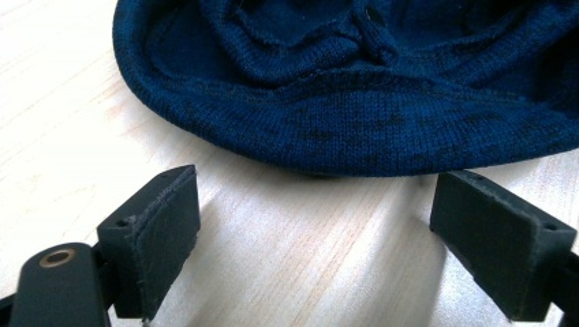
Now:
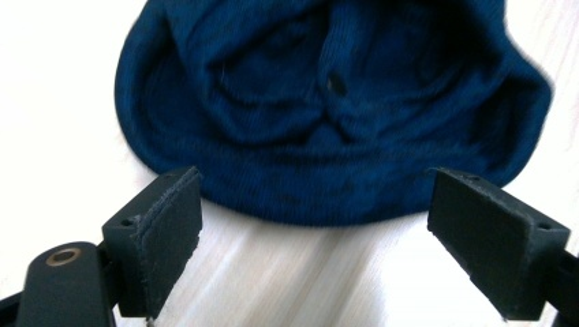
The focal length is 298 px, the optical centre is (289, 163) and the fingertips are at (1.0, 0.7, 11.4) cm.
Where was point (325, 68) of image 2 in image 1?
[362, 1]
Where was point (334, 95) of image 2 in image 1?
[374, 24]
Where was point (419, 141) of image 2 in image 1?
[477, 88]
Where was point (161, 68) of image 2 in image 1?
[172, 19]
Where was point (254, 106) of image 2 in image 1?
[276, 51]
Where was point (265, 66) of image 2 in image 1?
[289, 9]
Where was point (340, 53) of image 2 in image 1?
out of view
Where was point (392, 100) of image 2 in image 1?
[439, 46]
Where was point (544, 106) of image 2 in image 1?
out of view
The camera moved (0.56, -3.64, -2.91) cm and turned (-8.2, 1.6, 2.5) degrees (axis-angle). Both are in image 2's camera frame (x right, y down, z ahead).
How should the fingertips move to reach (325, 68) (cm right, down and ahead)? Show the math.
Same point in image 1: (362, 1)
Lens distortion: small
Corrected for the turn = (362, 1) rotated by (8.2, -1.6, -2.5) degrees = (351, -61)
Shift in y = -61 - 68 = -129 px
Pixels from centre = -61 - 163 = -224 px
Depth = (focal length · move down - pixels from centre · move ahead) / shift = (298 · (-3.64) - (-224) · (-2.91)) / (-129) = (-1084.72 - 651.84) / (-129) = -1736.56 / (-129) = 13.5 cm
Right of the camera = (x - centre x) · depth / focal length = (325 - 289) · 13.5 / 298 = 1.6 cm
Down from the camera = (y - centre y) · depth / focal length = (68 - 163) · 13.5 / 298 = -4.3 cm
Offset = (right, down, depth) - fingertips = (1.6, -4.3, 13.5) - (1.0, 0.7, 11.4) = (0.6, -5.0, 2.1) cm
Between the fingers? no
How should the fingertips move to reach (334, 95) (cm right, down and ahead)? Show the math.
Same point in image 1: (374, 24)
Lens distortion: small
Corrected for the turn = (374, 24) rotated by (8.2, -1.6, -2.5) degrees = (364, -35)
Shift in y = -35 - 95 = -130 px
Pixels from centre = -35 - 163 = -198 px
Depth = (focal length · move down - pixels from centre · move ahead) / shift = (298 · (-3.64) - (-198) · (-2.91)) / (-130) = (-1084.72 - 576.18) / (-130) = -1660.9 / (-130) = 12.8 cm
Right of the camera = (x - centre x) · depth / focal length = (334 - 289) · 12.8 / 298 = 1.9 cm
Down from the camera = (y - centre y) · depth / focal length = (95 - 163) · 12.8 / 298 = -2.9 cm
Offset = (right, down, depth) - fingertips = (1.9, -2.9, 12.8) - (1.0, 0.7, 11.4) = (0.9, -3.6, 1.4) cm
Between the fingers? no
